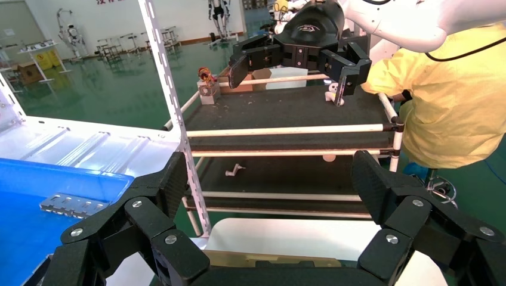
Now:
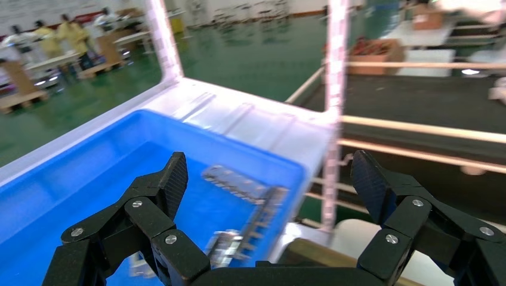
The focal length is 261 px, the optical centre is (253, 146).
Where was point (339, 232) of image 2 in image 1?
[212, 234]
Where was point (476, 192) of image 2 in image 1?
[334, 174]
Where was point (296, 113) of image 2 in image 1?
[149, 134]
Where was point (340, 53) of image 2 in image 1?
[165, 79]
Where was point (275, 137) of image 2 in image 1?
[126, 158]
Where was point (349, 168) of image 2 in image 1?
[237, 177]
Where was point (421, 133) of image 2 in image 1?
[278, 135]
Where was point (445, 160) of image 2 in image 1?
[298, 153]
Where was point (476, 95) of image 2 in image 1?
[318, 98]
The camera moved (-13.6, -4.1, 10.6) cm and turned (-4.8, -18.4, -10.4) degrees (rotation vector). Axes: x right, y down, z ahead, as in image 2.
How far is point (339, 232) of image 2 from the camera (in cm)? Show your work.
In image 1: (212, 234)
Lens distortion: small
With the camera's turn undone = (212, 234) rotated by (4.8, 18.4, 10.4) degrees = (283, 209)
Parallax in x = 283 − 339 = -56 px
Pixels from centre = 283 − 253 = 30 px
Depth = (focal length × move right − pixels from centre × move ahead) ÷ parallax = (261 × (-13.6) − 30 × 10.6) ÷ (-56) = (-3549.6 − 318) ÷ (-56) = -3867.6 ÷ (-56) = 69.1 cm
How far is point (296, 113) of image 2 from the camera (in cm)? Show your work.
In image 1: (149, 134)
Lens distortion: small
With the camera's turn undone = (149, 134) rotated by (4.8, 18.4, 10.4) degrees = (242, 103)
Parallax in x = 242 − 296 = -54 px
Pixels from centre = 242 − 253 = -11 px
Depth = (focal length × move right − pixels from centre × move ahead) ÷ parallax = (261 × (-13.6) − (-11) × 10.6) ÷ (-54) = (-3549.6 − (-116.6)) ÷ (-54) = -3433 ÷ (-54) = 63.6 cm
